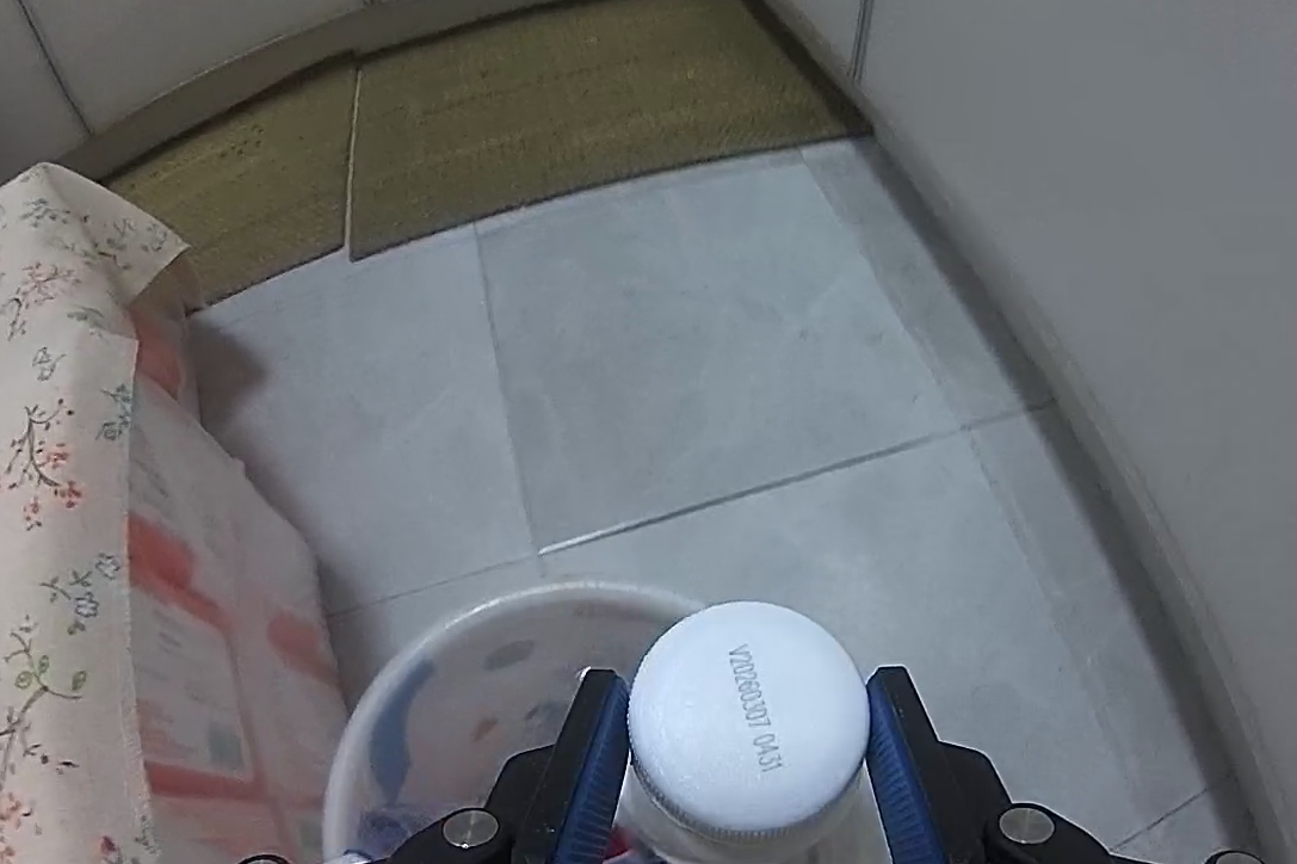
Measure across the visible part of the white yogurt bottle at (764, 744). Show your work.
Physical span ≈ 3.6 cm
Endpoints: (629, 731), (864, 754)
Span in the image = √((864 - 629)² + (754 - 731)²) = 236 px
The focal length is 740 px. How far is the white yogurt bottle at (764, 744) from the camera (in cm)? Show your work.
Depth = focal length × physical span / span in the image = 740 × 3.6 / 236 = 11.3 cm
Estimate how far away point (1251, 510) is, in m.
0.289
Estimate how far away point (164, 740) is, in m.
0.182
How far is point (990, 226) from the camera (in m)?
0.434
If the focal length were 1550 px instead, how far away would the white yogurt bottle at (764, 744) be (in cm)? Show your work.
Depth = focal length × physical span / span in the image = 1550 × 3.6 / 236 = 23.6 cm
